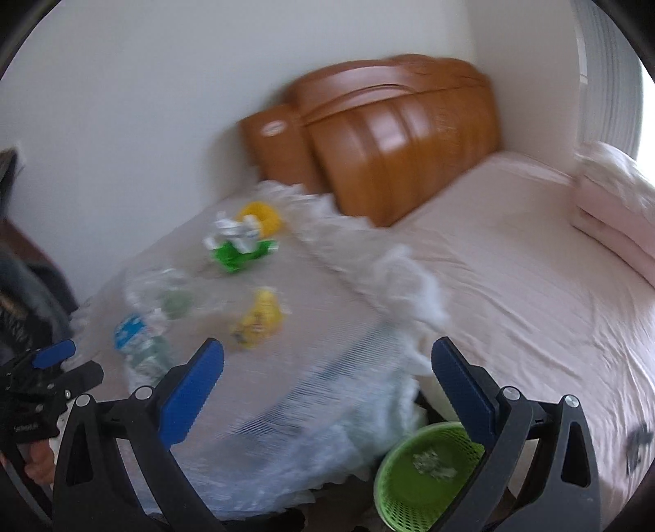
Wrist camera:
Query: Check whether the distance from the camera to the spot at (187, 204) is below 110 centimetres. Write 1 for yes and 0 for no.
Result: 1
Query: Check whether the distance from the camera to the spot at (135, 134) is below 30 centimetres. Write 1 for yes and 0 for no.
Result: 0
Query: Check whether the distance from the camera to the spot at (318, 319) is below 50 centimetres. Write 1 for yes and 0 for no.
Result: 1
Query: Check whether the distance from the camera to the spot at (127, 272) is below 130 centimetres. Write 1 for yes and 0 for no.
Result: 1
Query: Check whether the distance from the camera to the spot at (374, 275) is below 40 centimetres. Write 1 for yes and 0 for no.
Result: 1
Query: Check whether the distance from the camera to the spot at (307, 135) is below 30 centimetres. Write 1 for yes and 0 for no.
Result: 0
